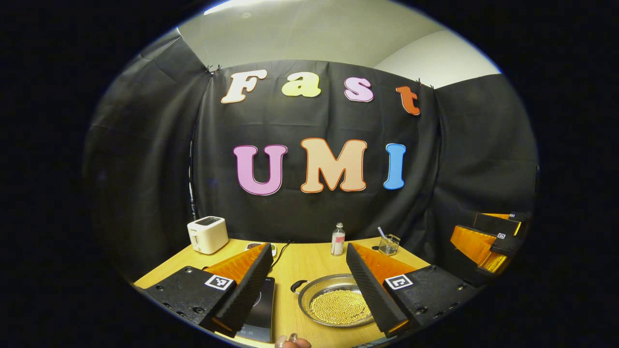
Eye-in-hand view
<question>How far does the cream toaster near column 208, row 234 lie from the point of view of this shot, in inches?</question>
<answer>Roughly 21.1 inches from the viewpoint.</answer>
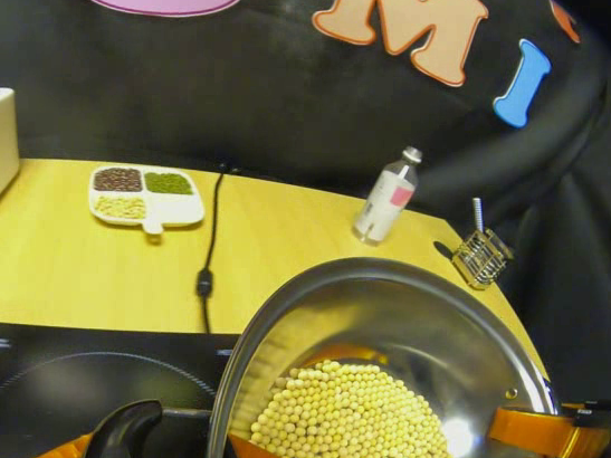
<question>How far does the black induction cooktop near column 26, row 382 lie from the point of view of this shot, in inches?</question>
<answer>Roughly 6.3 inches from the viewpoint.</answer>
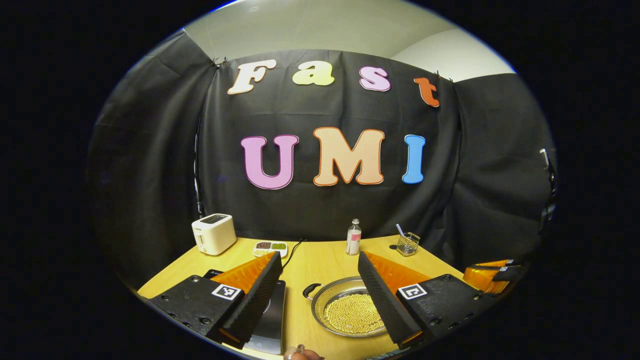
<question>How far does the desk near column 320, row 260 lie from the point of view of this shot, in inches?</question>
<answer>Roughly 23.0 inches from the viewpoint.</answer>
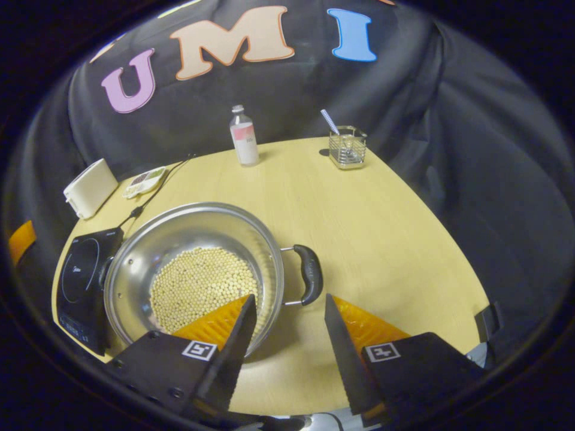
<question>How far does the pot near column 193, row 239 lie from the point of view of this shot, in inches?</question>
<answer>Roughly 12.1 inches from the viewpoint.</answer>
